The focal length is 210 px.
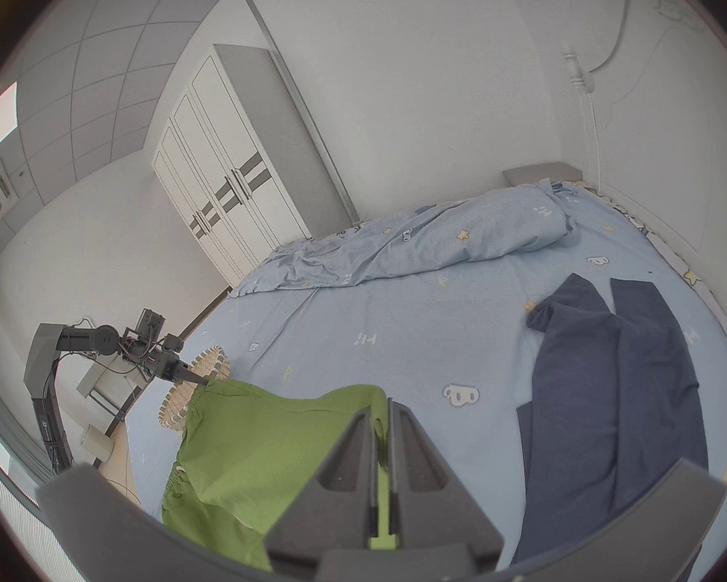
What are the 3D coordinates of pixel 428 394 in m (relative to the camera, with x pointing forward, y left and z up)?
(0.292, -0.096, -0.155)

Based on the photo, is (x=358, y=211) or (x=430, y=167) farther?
(x=358, y=211)

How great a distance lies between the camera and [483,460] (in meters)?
0.19

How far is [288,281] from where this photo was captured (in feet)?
2.92

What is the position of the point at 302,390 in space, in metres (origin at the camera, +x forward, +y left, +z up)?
(0.402, 0.124, -0.199)

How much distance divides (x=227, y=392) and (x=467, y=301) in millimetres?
487

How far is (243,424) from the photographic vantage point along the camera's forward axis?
10.24 inches

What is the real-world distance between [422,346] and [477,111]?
140.9 cm

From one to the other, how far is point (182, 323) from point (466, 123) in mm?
3954

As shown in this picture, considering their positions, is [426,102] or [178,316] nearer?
[426,102]

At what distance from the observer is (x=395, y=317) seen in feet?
1.53

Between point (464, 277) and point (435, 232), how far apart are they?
0.588 ft

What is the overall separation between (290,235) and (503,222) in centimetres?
133.9

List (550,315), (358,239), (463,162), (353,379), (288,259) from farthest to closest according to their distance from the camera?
(463,162)
(288,259)
(358,239)
(353,379)
(550,315)

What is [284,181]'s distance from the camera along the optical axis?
121.7 centimetres

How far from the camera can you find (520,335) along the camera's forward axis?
0.946 feet

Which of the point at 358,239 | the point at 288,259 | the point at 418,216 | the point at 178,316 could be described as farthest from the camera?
the point at 178,316

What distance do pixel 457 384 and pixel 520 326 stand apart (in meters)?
0.15

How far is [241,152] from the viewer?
1146 mm

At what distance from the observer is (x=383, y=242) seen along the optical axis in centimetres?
68.1

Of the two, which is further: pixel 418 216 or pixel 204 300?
pixel 204 300

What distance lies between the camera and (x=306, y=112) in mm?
1296

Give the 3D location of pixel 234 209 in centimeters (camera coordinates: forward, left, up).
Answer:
(149.1, 100.9, 63.7)
